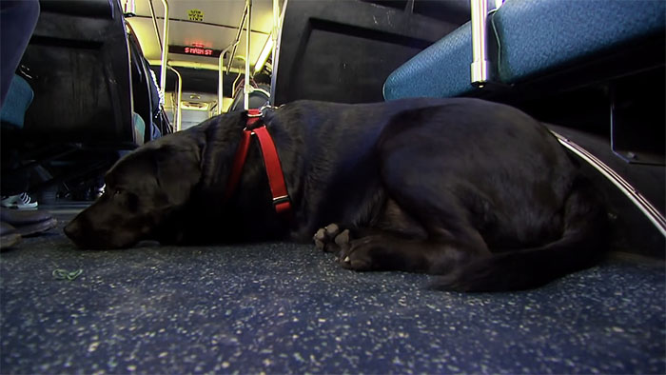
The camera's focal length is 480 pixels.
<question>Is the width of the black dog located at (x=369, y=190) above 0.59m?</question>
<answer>No</answer>
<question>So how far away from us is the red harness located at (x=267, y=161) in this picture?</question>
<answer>Somewhere near 88.4cm.</answer>
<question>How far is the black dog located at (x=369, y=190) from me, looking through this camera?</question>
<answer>Somewhere near 86.5cm.</answer>
